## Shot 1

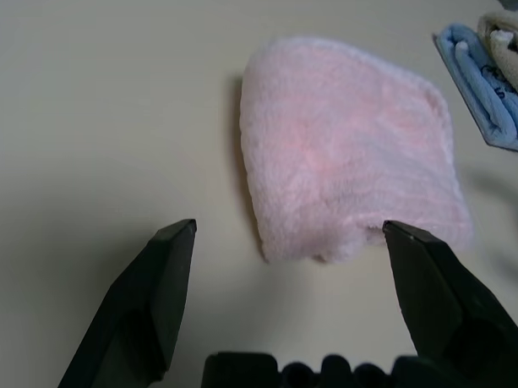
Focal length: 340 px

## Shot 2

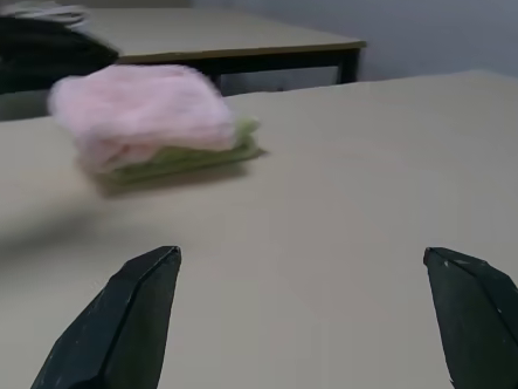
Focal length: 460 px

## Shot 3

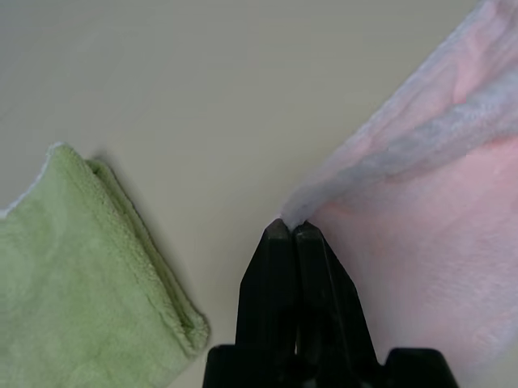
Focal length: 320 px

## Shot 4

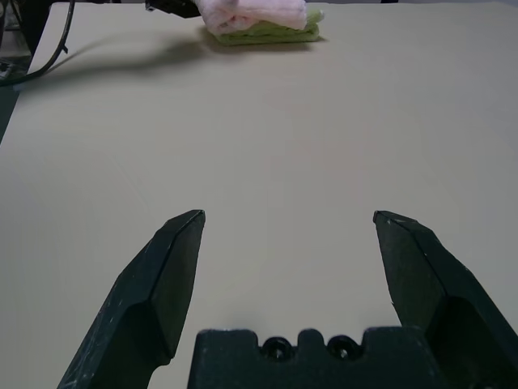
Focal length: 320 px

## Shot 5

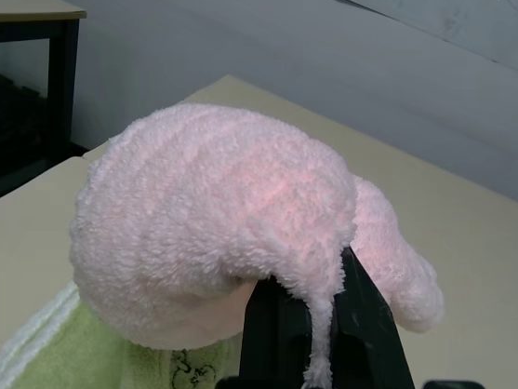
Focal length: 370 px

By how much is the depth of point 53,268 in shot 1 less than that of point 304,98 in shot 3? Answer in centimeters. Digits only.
8.2
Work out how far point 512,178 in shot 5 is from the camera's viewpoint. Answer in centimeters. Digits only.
117.6
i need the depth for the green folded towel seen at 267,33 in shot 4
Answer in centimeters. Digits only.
49.4
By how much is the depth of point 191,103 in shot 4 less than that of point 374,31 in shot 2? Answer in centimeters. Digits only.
131.3
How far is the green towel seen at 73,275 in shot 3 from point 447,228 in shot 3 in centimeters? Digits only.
20.2
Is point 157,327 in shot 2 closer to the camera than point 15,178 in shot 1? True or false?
True
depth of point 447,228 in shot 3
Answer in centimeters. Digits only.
14.2
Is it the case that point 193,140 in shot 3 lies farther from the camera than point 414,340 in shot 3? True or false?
True
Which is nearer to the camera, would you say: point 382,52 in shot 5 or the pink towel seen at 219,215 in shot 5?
pink towel seen at 219,215 in shot 5
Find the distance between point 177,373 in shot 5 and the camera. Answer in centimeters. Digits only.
24.0
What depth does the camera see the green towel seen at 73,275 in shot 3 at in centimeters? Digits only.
18.7
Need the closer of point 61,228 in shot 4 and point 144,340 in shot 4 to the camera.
point 144,340 in shot 4
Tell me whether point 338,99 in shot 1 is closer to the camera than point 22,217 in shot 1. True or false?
False
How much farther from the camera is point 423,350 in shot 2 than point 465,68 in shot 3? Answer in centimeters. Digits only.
10.2
